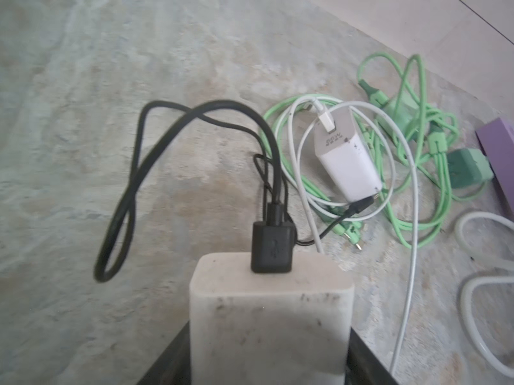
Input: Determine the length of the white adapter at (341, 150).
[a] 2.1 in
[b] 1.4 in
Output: a
